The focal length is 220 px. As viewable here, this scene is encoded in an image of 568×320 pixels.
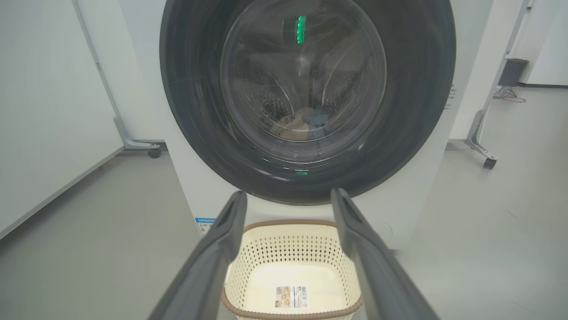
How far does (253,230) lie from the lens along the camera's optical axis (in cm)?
54.9

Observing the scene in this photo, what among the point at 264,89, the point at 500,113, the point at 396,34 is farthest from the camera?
the point at 500,113

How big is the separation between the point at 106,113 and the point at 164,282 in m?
0.969

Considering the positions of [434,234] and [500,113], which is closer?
[434,234]

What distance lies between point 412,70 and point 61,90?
48.02 inches

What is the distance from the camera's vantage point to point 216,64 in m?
0.393

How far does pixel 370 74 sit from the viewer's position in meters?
0.388

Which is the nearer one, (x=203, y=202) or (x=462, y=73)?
(x=462, y=73)

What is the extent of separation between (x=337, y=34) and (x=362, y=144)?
205mm

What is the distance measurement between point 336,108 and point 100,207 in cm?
96.3

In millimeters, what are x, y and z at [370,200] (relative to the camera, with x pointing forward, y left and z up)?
(517, -209, -72)

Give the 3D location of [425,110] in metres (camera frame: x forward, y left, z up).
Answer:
(0.366, -0.244, 0.104)

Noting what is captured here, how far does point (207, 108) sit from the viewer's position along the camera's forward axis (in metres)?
0.417

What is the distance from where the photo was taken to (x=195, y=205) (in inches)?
22.39

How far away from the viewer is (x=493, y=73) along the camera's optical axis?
919 mm

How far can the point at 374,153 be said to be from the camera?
423 millimetres

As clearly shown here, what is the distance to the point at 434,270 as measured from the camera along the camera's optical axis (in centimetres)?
58.4
